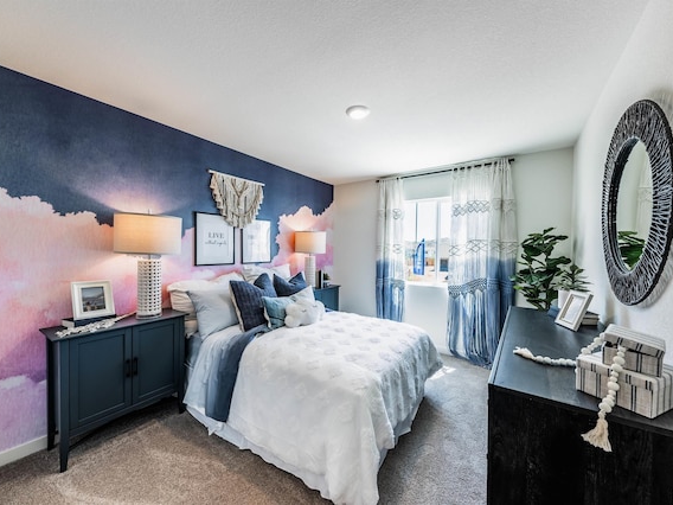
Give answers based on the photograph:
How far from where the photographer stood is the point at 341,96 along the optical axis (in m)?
2.05

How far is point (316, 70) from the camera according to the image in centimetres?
176

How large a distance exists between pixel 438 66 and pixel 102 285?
2813 mm

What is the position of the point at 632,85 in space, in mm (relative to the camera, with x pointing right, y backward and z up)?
(1485, -1374, 834)

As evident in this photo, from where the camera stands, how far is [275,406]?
1.80 metres

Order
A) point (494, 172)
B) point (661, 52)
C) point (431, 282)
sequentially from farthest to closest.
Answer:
point (431, 282)
point (494, 172)
point (661, 52)

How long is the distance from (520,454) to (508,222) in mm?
2984

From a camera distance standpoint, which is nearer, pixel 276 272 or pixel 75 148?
pixel 75 148

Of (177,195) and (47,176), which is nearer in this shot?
(47,176)

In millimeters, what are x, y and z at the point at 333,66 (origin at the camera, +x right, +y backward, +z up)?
(-13, -1725, 1137)

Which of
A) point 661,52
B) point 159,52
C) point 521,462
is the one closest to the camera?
point 521,462

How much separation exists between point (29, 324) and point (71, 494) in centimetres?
111

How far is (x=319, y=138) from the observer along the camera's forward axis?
9.22 ft

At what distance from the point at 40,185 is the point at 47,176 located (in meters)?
0.08

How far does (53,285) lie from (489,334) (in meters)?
4.10

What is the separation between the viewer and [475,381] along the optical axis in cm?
294

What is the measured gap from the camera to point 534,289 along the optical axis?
7.86 feet

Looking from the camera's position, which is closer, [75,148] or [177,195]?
[75,148]

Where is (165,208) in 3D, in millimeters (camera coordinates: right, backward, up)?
(-1601, -2681, 418)

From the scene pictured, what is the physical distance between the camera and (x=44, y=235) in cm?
201

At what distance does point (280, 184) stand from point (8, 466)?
332 centimetres

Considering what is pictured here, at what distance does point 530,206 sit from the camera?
3218mm

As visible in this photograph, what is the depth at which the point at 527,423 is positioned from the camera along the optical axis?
870mm
